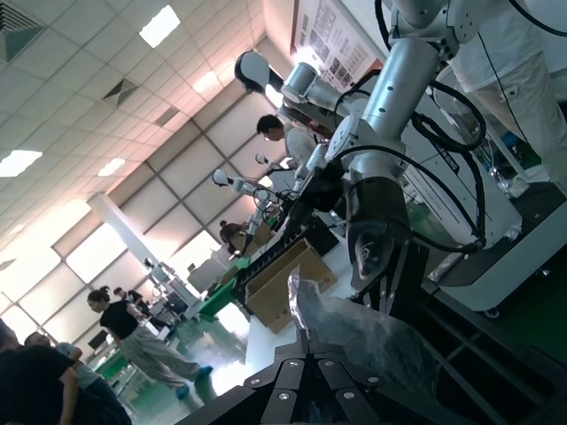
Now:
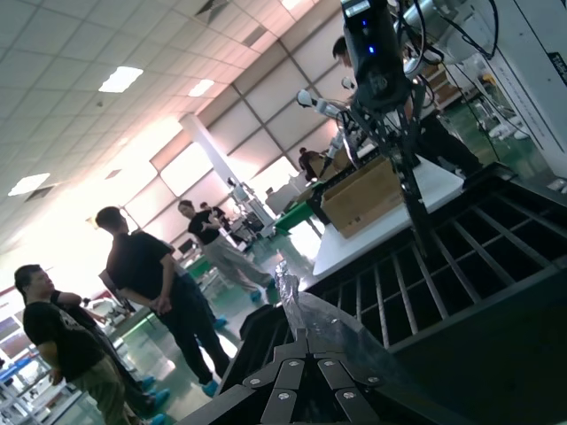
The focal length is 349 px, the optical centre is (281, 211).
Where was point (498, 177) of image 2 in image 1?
[423, 290]
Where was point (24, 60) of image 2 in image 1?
out of view
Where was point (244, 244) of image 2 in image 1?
[166, 329]
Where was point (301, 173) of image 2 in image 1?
[223, 246]
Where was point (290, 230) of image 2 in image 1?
[215, 315]
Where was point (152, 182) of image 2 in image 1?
[55, 270]
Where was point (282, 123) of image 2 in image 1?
[200, 197]
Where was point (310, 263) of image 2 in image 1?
[241, 341]
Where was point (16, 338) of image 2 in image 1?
out of view
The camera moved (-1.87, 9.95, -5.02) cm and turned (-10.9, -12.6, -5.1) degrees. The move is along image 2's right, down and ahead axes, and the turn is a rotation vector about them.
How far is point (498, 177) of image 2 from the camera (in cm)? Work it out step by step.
Same point in image 1: (423, 290)
Lens distortion: small
With the camera's turn undone = (423, 290) rotated by (10.9, 12.6, 5.1) degrees = (511, 244)
Parallax in y = 244 − 177 = 67 px
Pixels from centre = 244 − 211 = 33 px
Depth = (focal length × move down − pixels from centre × move ahead) ÷ parallax = (349 × 9.95 − 33 × (-5.02)) ÷ 67 = (3472.55 − (-165.66)) ÷ 67 = 3638.21 ÷ 67 = 54.3 cm
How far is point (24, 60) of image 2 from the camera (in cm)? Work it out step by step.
Same point in image 1: out of view, so can't triangulate
Depth ≈ 335.8 cm
